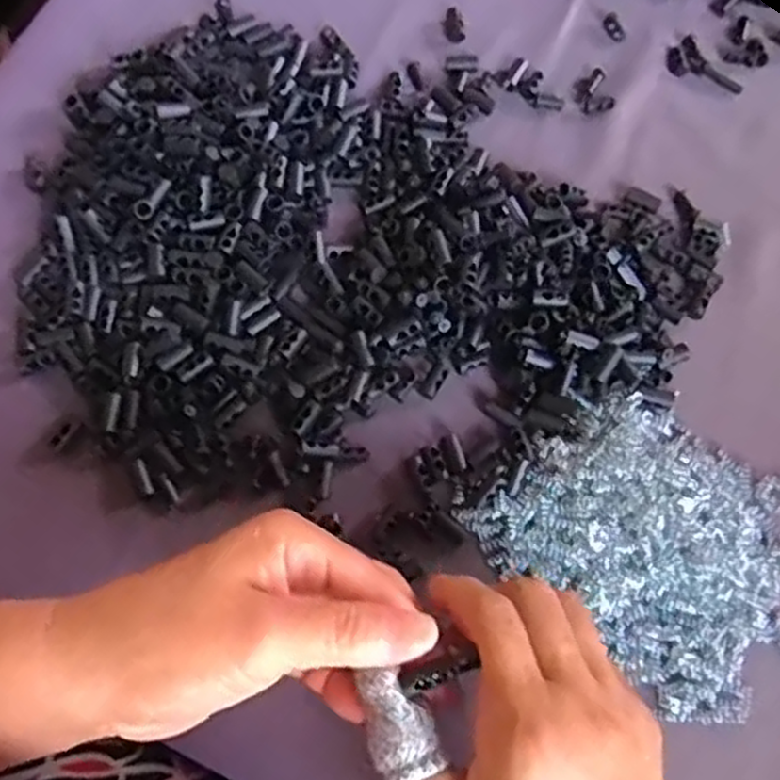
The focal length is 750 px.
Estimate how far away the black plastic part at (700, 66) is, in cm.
42.2
